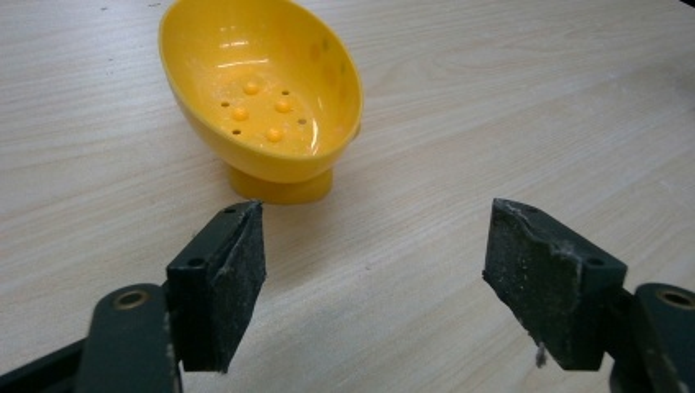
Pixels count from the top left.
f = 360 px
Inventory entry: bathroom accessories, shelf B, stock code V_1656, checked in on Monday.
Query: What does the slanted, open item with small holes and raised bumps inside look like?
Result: A soap dish
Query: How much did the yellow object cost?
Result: I can't tell its price from the photo.
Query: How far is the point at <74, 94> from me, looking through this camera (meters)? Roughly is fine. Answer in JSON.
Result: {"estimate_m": 0.19}
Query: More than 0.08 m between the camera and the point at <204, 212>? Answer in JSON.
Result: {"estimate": true}
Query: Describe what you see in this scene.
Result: A yellow, bowl-shaped object with a slanted rim and a round base sits on a pale wood-grain surface. The two dark jaws of a gripper reach in from the lower left and lower right, and there is nothing between them.
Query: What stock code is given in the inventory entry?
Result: V_1656
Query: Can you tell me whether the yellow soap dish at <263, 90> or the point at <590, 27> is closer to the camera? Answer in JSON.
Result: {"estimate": "yellow soap dish at <263, 90>"}
